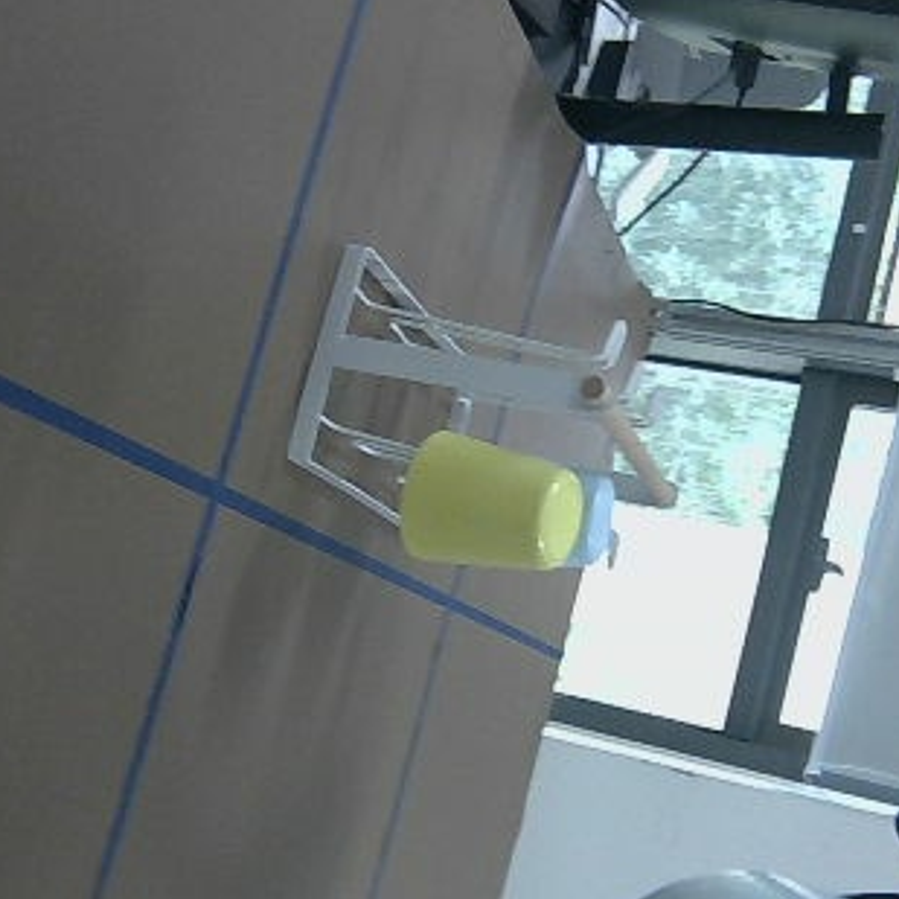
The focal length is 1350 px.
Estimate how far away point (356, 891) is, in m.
1.265
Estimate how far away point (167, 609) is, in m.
0.765
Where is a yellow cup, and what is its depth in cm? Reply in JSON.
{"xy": [484, 507], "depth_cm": 80.8}
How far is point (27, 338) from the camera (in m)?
0.584
